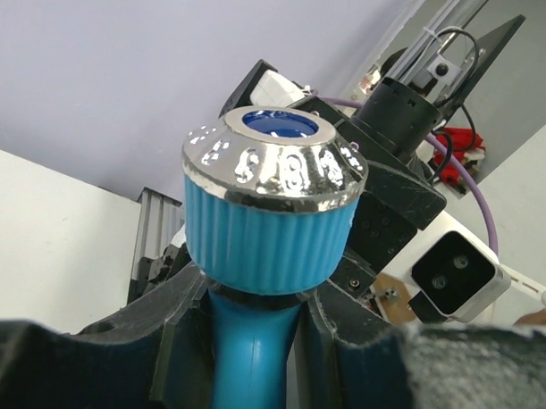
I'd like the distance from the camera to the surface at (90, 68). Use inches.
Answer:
26.9 in
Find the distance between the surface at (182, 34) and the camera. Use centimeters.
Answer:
68.0 cm
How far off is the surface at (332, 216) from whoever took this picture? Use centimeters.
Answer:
8.1 cm
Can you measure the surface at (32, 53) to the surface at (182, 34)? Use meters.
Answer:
0.252 m
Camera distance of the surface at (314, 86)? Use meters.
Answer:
0.789 m
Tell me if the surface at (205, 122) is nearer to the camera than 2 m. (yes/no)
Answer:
Yes
